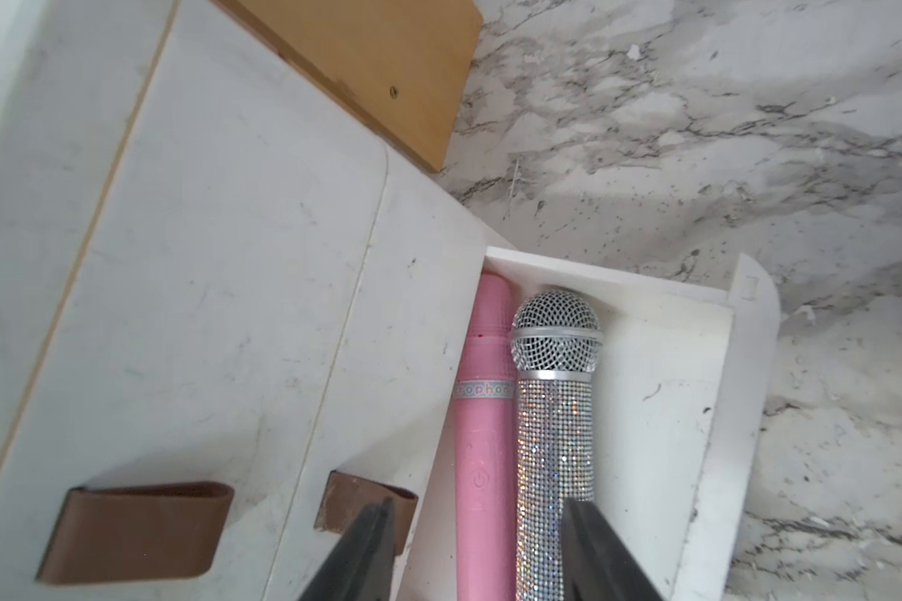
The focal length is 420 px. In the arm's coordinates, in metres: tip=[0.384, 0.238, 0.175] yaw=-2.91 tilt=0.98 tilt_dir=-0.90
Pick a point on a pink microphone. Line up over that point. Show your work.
Pink microphone: pixel (483, 412)
Where the gripper would land: (633, 499)
Offset right in the image ≈ -0.066 m
Offset up in the image ≈ 0.042 m
Image right, in the arm's axes = (cos(yaw), sin(yaw)) = (cos(-2.91), sin(-2.91)) = (-0.973, -0.230)
Image up, in the arm's axes = (-sin(yaw), cos(yaw)) = (0.230, -0.973)
Move = offset right × image right + offset up × image up = -0.066 × (-0.973, -0.230) + 0.042 × (0.230, -0.973) = (0.074, -0.026) m
Goal = tip + move = (0.384, 0.238) + (0.074, -0.026) = (0.458, 0.212) m
Distance to move = √(0.074² + (-0.026)²) = 0.078 m
Lined up to begin with (within 0.02 m)? 0.078 ≥ 0.02, so no
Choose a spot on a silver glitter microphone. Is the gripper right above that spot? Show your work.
Silver glitter microphone: pixel (556, 412)
Where the gripper would land: (633, 499)
Offset right in the image ≈ -0.023 m
Offset up in the image ≈ 0.039 m
Image right, in the arm's axes = (cos(yaw), sin(yaw)) = (cos(-2.91), sin(-2.91)) = (-0.973, -0.230)
Image up, in the arm's axes = (-sin(yaw), cos(yaw)) = (0.230, -0.973)
Move = offset right × image right + offset up × image up = -0.023 × (-0.973, -0.230) + 0.039 × (0.230, -0.973) = (0.031, -0.033) m
Goal = tip + move = (0.384, 0.238) + (0.031, -0.033) = (0.415, 0.205) m
Distance to move = √(0.031² + (-0.033)²) = 0.045 m
Lined up (within 0.02 m)? 0.045 ≥ 0.02, so no
